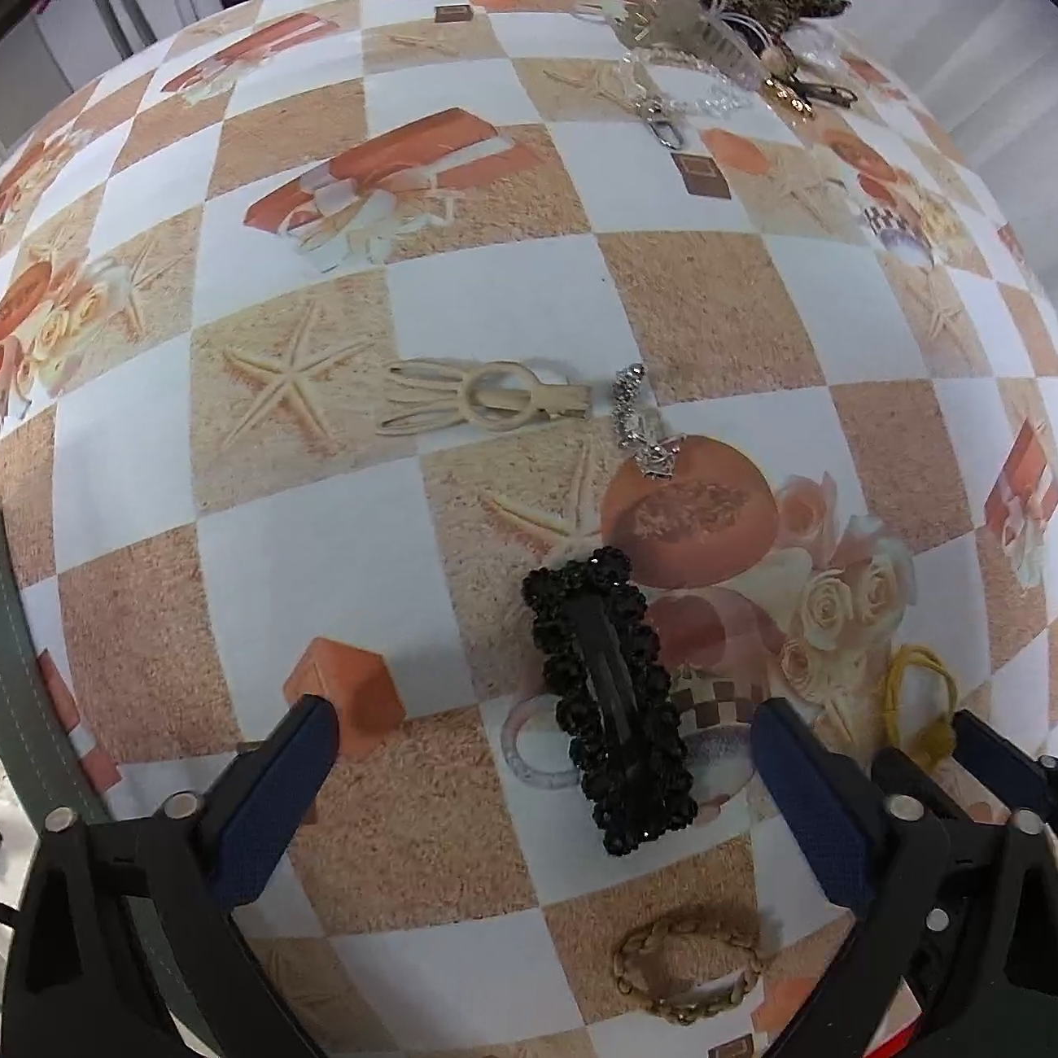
Input: Wider than 0.05 m? I mean the black beaded hair clip at (617,710). True or false?
Output: False.
